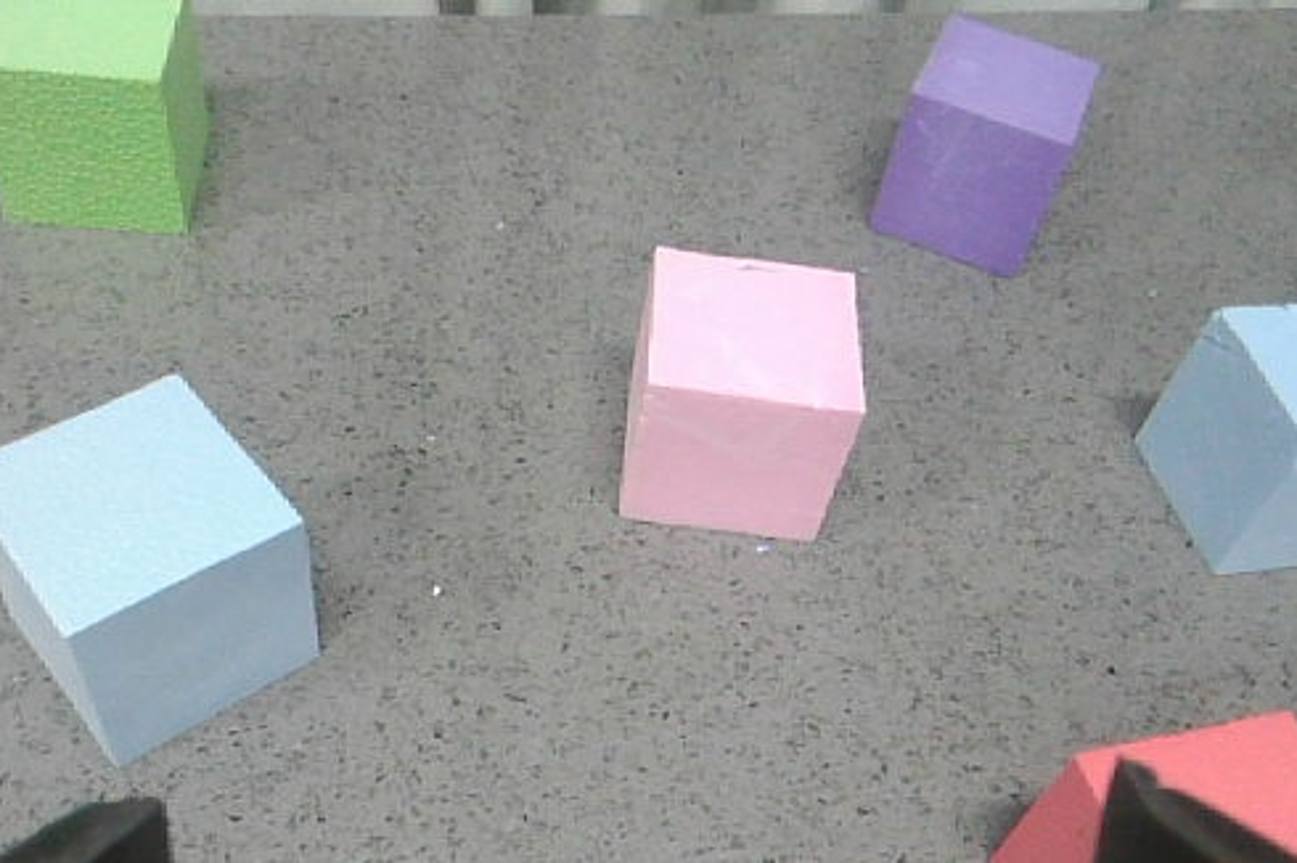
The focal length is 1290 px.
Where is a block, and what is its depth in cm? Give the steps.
Pixel: (146, 557)
Edge pixels: (74, 418), (230, 702)
Size in pixels = √((230 - 74)² + (702 - 418)²) = 324 px
Real size ≈ 8.1 cm
Depth = focal length × real size / size in pixels = 1290 × 8.1 / 324 = 32.2 cm
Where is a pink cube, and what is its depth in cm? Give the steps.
Pixel: (747, 363)
Edge pixels: (730, 529), (766, 264)
Size in pixels = √((766 - 730)² + (529 - 264)²) = 267 px
Real size ≈ 8.1 cm
Depth = focal length × real size / size in pixels = 1290 × 8.1 / 267 = 39.1 cm
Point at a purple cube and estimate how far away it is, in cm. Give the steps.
Pixel: (988, 131)
Edge pixels: (903, 118), (1063, 173)
Size in pixels = √((1063 - 903)² + (173 - 118)²) = 169 px
Real size ≈ 6.0 cm
Depth = focal length × real size / size in pixels = 1290 × 6.0 / 169 = 45.8 cm
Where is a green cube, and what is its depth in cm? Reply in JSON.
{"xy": [83, 91], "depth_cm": 41.0}
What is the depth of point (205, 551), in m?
0.304
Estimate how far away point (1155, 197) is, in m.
0.546
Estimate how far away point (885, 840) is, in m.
0.349
